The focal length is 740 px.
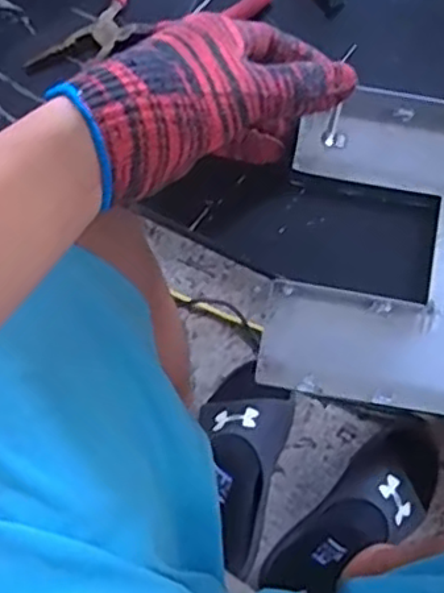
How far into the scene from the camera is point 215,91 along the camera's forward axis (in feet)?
1.120

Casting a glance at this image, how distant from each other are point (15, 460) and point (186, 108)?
27.3 centimetres

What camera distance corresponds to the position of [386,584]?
0.548m

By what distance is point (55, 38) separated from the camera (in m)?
0.458

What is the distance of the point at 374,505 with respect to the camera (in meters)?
0.907

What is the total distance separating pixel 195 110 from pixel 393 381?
7.63 inches

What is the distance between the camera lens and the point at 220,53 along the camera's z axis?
356 mm

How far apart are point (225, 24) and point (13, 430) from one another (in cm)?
28.9

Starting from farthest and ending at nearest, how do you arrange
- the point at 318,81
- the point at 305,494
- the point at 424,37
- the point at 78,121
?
the point at 305,494 > the point at 424,37 > the point at 318,81 > the point at 78,121

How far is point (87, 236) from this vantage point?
22.23 inches

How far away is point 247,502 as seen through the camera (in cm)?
90.6

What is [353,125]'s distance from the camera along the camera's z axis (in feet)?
1.470

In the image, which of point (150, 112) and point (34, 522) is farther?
point (34, 522)

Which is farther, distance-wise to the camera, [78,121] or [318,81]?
[318,81]

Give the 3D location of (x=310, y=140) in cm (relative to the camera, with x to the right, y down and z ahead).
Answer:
(5.5, -9.7, 45.1)

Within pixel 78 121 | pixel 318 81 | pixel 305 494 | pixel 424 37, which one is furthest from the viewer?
pixel 305 494

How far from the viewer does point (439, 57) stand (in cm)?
45.2

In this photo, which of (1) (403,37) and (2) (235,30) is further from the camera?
(1) (403,37)

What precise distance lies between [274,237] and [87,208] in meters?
0.139

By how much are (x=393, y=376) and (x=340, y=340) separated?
0.036 metres

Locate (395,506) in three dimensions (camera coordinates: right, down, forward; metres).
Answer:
(0.212, 0.255, 0.911)

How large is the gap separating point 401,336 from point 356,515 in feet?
1.727

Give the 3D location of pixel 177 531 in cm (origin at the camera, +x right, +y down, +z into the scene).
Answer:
(-3.2, 16.9, 55.3)
